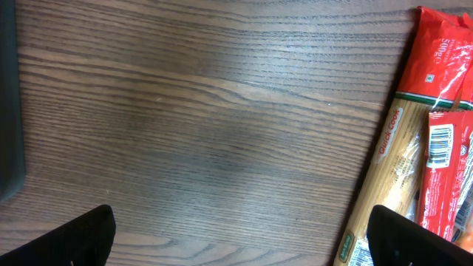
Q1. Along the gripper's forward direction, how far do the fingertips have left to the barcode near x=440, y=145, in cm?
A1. 8.2

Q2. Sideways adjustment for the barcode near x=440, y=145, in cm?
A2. 14.9 right

